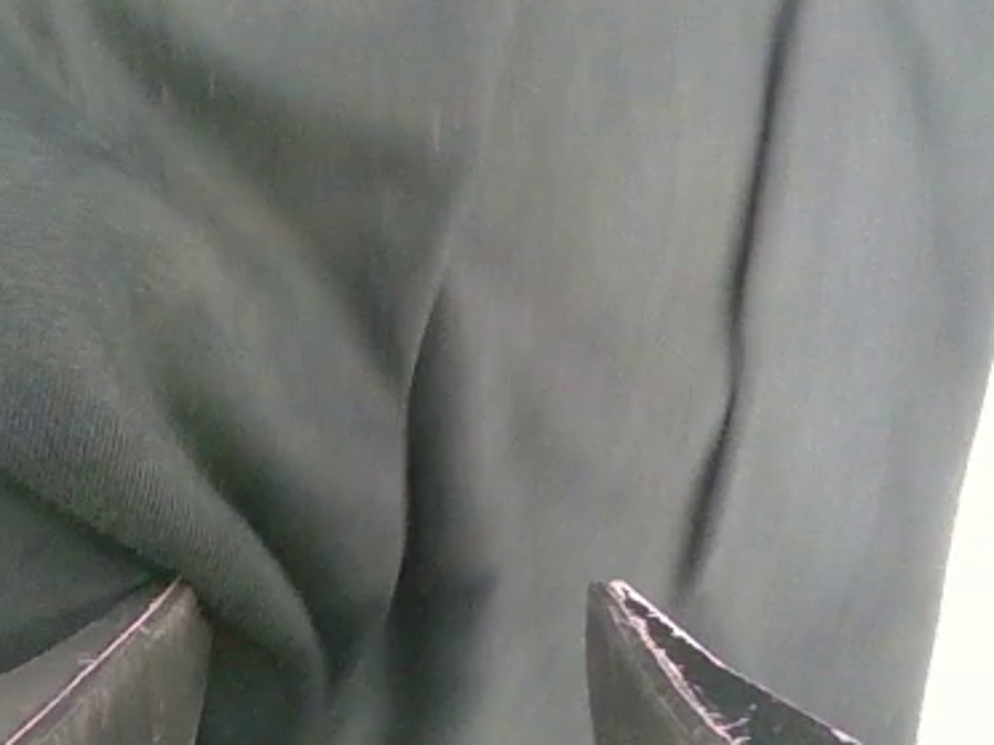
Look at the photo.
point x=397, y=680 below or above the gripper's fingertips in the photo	Below.
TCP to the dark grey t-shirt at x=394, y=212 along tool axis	0.039 meters.
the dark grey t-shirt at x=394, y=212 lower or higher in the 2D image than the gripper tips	Higher.
